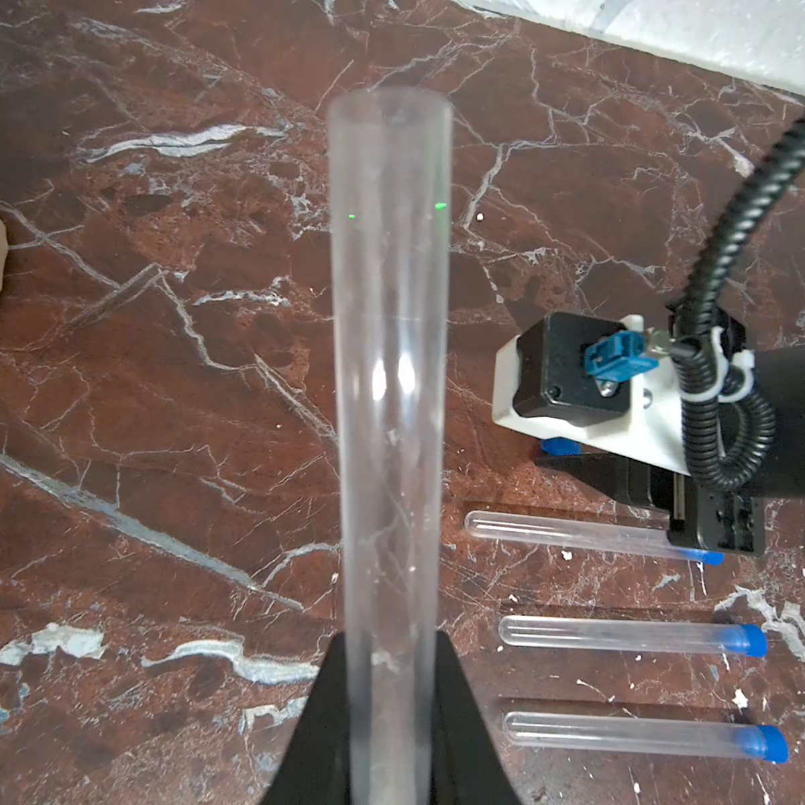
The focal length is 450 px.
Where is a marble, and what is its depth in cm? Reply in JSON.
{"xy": [45, 574], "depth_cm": 21.8}
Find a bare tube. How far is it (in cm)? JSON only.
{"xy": [604, 733], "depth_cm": 24.6}
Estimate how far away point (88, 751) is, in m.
0.203
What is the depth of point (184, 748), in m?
0.209
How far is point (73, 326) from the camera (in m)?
0.252
